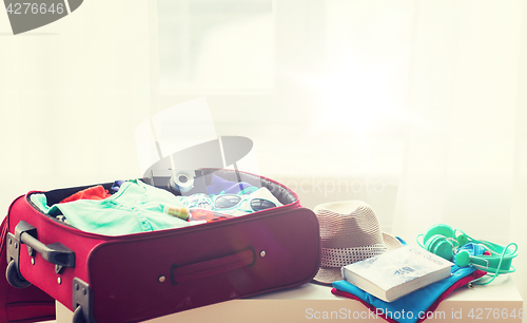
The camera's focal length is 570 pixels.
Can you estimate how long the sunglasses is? 12.8 centimeters.
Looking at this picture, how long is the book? 20.7 centimeters.
